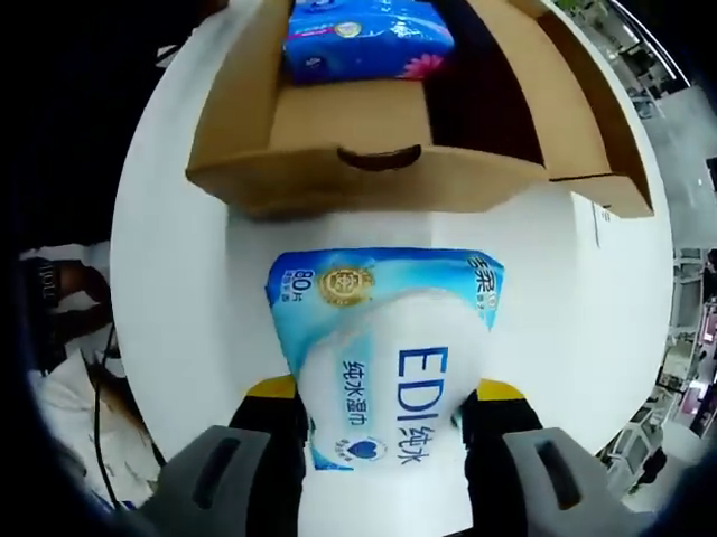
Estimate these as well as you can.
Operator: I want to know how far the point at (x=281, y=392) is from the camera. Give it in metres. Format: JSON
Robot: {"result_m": 0.082}
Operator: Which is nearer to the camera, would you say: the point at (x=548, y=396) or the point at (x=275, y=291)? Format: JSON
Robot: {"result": "point at (x=275, y=291)"}
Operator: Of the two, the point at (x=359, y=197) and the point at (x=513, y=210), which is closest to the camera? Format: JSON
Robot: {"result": "point at (x=359, y=197)"}
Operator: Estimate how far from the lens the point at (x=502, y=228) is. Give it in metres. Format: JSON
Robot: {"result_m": 0.173}
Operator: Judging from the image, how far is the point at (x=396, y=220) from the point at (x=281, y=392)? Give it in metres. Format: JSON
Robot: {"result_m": 0.130}
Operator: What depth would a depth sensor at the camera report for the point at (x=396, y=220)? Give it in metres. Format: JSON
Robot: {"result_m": 0.165}
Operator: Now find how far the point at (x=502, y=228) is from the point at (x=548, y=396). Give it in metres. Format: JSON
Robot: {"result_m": 0.196}
